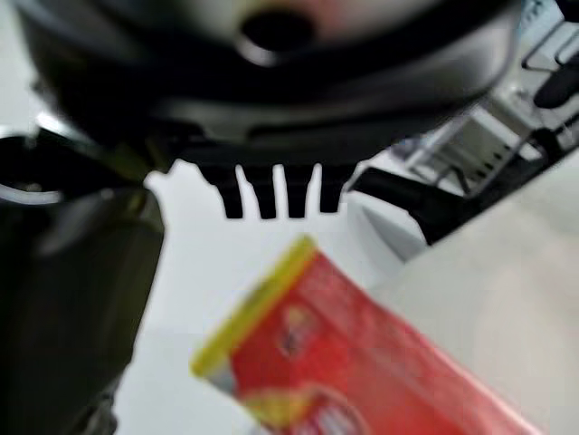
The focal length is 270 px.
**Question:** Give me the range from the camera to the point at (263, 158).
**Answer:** Estimated at 7.0cm.

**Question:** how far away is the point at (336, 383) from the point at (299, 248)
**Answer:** About 4.6cm apart.

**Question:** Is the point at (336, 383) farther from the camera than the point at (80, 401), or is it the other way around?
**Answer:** The point at (336, 383), it's more distant.

